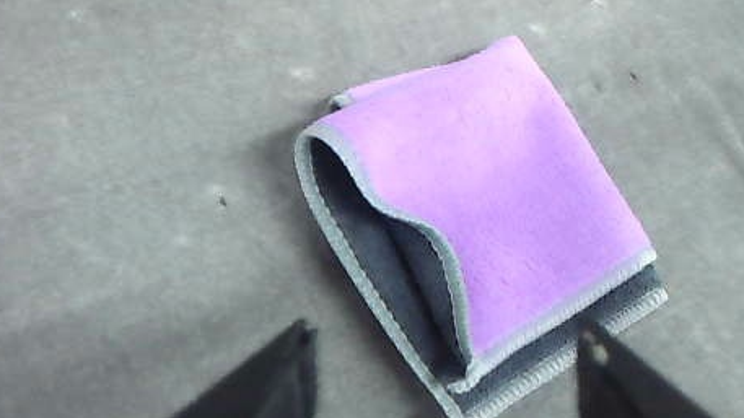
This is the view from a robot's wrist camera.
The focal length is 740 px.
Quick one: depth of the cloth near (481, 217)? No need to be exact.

approximately 0.28 m

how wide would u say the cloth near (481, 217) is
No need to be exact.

approximately 0.11 m

